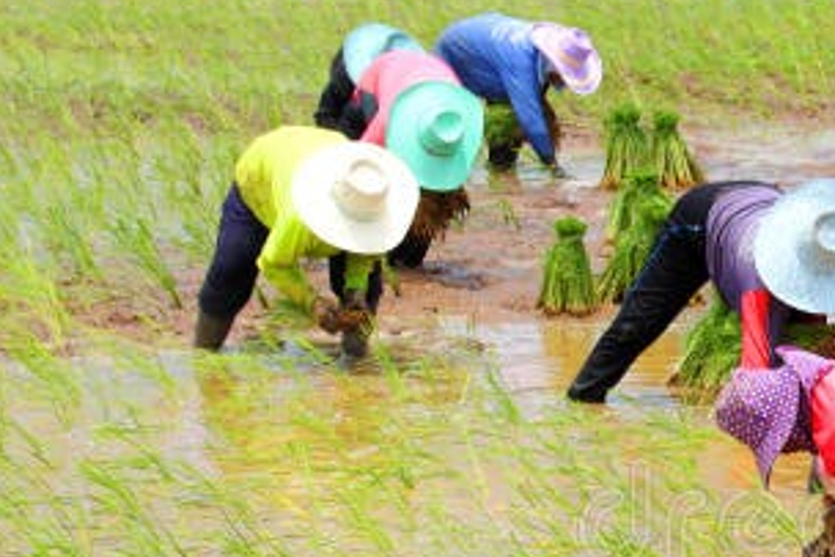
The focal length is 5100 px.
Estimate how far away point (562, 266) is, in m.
19.422
